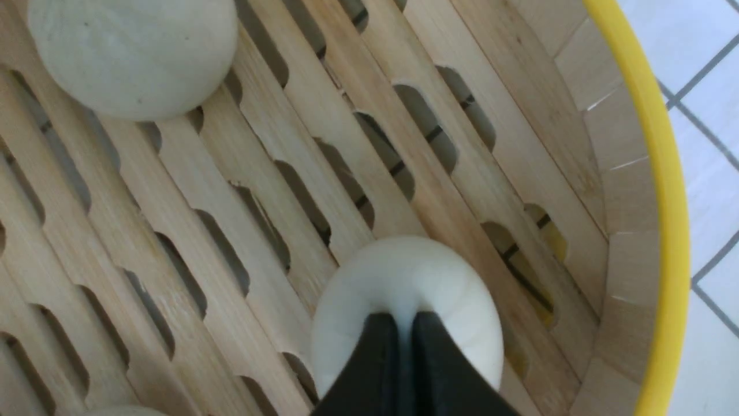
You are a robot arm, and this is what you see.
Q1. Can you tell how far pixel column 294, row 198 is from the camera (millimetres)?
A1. 157 millimetres.

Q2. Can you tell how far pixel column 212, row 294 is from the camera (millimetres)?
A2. 156 millimetres.

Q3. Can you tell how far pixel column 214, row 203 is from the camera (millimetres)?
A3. 158 millimetres.

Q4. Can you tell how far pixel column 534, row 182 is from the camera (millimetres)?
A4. 150 millimetres.

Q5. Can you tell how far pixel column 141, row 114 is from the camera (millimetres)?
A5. 142 millimetres.

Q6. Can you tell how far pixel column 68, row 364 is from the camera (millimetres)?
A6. 158 millimetres.

